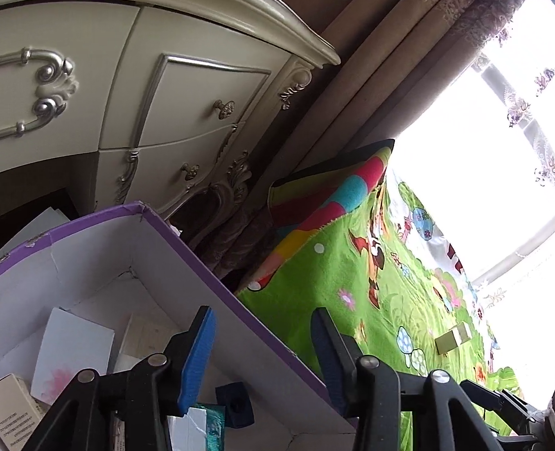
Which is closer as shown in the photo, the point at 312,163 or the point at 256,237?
the point at 312,163

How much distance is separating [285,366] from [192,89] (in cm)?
28.0

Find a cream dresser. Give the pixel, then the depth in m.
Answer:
(123,98), 0.176 m

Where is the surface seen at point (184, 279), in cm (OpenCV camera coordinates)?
(-7.8, 4.4, 19.9)

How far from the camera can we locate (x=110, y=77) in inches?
5.83

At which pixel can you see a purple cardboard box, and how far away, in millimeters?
(191, 290), 201 millimeters

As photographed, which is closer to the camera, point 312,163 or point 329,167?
point 329,167

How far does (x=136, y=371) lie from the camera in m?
0.059

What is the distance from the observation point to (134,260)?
23.6 centimetres

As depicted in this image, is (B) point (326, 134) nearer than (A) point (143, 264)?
No

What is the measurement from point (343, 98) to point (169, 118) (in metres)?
0.334

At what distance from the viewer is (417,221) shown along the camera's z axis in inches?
24.65

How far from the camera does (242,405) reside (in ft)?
0.674

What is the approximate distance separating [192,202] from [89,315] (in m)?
0.433

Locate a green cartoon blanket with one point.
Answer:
(368, 291)

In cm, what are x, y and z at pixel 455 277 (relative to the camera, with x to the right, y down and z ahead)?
(53.9, 14.2, 60.9)

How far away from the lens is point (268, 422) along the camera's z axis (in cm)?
22.7

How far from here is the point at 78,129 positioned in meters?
0.162

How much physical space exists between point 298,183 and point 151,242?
33.3 centimetres

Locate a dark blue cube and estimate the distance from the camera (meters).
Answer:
(235,405), 0.202 meters

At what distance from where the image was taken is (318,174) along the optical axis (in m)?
0.463
